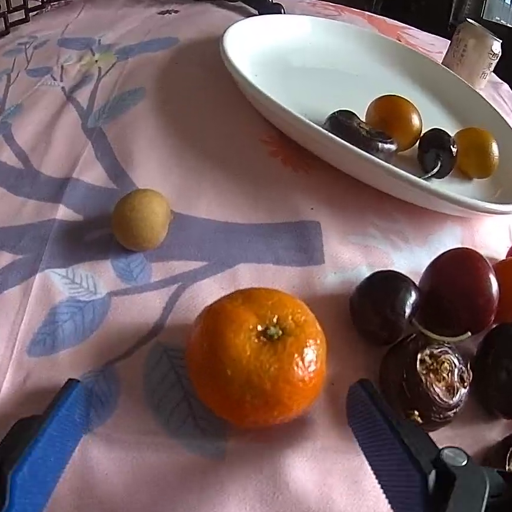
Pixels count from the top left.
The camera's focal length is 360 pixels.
Edge to edge, the bright orange mandarin @ (257, 349) spans 43 millimeters.
Of the bright orange mandarin @ (257, 349) and the drink can, the one nearer the lens is the bright orange mandarin.
The distance of the white plate @ (297, 67) from the bright orange mandarin @ (257, 349) is about 250 millimeters.
